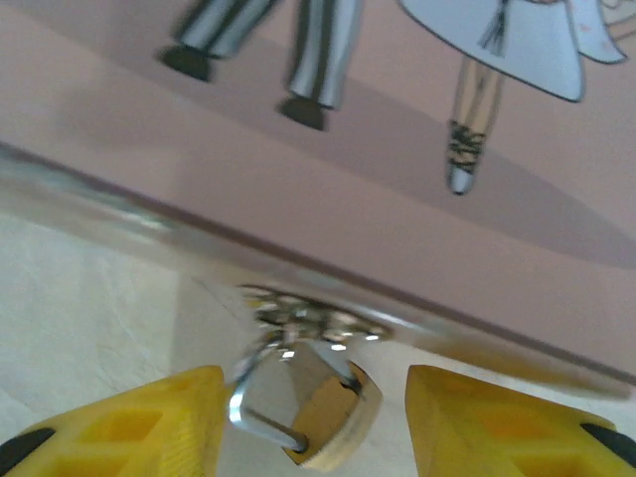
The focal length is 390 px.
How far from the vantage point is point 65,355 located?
109 mm

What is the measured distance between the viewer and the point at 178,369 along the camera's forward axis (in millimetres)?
117

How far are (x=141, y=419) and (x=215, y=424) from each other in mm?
19

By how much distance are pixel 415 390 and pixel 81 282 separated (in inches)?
3.81

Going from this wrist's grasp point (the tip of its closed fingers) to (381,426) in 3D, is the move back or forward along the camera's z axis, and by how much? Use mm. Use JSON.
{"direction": "forward", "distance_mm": 40}

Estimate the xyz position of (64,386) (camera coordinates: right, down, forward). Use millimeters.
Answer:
(-70, 41, 108)

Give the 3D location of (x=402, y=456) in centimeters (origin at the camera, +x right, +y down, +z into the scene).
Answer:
(3.1, 7.5, 13.3)

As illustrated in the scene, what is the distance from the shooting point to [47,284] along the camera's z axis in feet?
0.364

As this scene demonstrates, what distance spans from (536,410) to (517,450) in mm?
14

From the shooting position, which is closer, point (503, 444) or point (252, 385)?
point (503, 444)

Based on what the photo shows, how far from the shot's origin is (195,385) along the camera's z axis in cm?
7.9

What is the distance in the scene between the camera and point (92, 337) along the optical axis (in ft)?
0.368

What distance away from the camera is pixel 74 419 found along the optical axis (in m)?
0.066

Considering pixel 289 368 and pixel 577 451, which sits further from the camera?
pixel 289 368

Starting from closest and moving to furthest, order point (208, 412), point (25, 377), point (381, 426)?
1. point (208, 412)
2. point (25, 377)
3. point (381, 426)

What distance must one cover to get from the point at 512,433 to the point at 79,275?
116 mm

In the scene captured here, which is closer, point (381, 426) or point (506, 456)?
point (506, 456)

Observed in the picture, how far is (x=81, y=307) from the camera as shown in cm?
11.2

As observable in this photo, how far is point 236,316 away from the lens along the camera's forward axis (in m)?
0.124

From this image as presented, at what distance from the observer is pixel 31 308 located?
109 mm

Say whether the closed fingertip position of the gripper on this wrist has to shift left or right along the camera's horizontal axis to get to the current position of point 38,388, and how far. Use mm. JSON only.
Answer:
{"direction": "left", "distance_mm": 76}

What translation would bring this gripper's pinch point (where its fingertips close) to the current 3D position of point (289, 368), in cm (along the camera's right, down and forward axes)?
(-0.8, 0.6, 3.4)

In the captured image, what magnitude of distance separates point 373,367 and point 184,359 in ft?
0.205

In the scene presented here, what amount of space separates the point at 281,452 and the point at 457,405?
7.3 cm

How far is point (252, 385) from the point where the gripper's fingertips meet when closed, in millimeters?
37

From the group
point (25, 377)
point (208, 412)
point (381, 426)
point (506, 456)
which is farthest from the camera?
point (381, 426)

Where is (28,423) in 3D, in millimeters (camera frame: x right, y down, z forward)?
(-77, 50, 104)
